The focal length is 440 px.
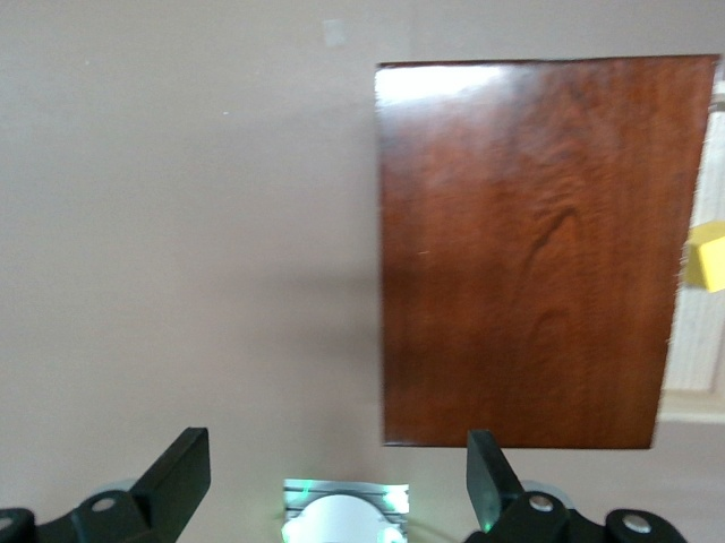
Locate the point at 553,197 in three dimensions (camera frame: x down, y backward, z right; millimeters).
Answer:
(-65, -357, 153)

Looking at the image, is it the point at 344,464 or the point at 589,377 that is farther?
the point at 344,464

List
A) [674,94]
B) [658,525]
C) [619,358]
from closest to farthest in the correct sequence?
[658,525]
[674,94]
[619,358]

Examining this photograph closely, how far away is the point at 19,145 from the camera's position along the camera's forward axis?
1.916ft

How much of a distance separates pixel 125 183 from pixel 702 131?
639 mm

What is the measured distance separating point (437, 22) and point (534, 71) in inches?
9.36

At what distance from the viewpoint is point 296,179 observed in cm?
57.5

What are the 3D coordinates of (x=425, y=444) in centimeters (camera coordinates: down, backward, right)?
(16.3, -42.5, 5.8)

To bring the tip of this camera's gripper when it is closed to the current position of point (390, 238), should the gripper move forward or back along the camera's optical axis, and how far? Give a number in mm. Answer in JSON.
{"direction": "forward", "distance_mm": 210}

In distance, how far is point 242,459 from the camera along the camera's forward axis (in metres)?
0.693

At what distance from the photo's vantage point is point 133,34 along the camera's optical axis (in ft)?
1.772

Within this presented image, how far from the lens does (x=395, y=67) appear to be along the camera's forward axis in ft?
1.110

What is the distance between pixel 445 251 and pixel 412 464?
0.435 m

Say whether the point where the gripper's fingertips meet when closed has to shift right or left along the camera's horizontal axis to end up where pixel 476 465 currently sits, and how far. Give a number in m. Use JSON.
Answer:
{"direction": "right", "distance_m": 0.044}

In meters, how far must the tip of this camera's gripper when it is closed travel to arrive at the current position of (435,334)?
0.241

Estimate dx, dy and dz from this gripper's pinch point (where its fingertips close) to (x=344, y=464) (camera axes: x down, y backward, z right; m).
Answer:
(0.232, -0.519, -0.023)

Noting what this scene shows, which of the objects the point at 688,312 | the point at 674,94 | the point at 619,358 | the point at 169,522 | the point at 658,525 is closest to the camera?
the point at 658,525

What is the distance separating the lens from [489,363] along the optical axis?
1.308 feet

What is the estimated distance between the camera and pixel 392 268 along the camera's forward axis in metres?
0.381

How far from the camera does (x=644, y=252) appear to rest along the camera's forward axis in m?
0.363

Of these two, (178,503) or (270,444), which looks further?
(270,444)

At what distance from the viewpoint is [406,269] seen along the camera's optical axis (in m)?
0.381

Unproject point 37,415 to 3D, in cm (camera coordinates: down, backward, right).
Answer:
(22.3, -69.4, -52.3)

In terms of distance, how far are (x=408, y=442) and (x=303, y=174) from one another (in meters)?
0.351

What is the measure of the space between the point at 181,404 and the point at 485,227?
1.790ft

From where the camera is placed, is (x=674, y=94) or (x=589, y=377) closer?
(x=674, y=94)

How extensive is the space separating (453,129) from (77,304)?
595 mm
